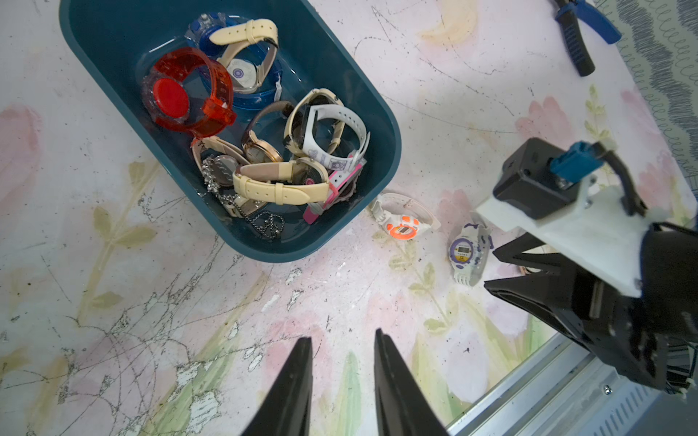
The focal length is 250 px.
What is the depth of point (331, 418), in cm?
21.7
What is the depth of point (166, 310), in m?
0.20
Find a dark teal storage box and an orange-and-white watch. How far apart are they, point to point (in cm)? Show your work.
Dark teal storage box: pixel (134, 24), depth ≈ 20.6 cm
Orange-and-white watch: pixel (403, 226), depth ≈ 23.6 cm
Gap across the image ≈ 28.5 cm
Depth gap = 23.6 - 20.6 = 3.0 cm
Distance = √(gap across the image² + depth gap²) = √(28.5² + 3.0²) = 28.7 cm
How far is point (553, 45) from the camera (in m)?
0.39
